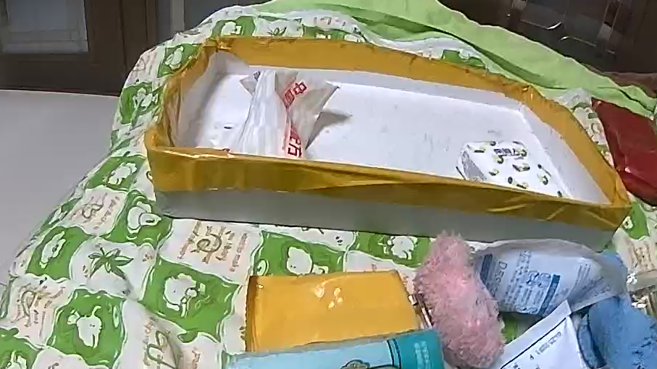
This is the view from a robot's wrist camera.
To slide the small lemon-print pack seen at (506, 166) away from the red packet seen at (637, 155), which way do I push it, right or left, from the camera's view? Left
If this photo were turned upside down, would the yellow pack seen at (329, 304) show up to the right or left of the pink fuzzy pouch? Right
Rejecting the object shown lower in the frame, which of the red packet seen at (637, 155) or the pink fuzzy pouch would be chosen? The red packet
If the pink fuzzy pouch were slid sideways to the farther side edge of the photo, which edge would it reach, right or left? Left
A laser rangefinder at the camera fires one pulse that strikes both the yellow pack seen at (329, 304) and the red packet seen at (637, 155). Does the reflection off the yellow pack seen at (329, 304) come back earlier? Yes
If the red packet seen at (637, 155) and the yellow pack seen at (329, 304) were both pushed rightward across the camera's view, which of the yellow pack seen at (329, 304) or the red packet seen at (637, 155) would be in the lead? The red packet
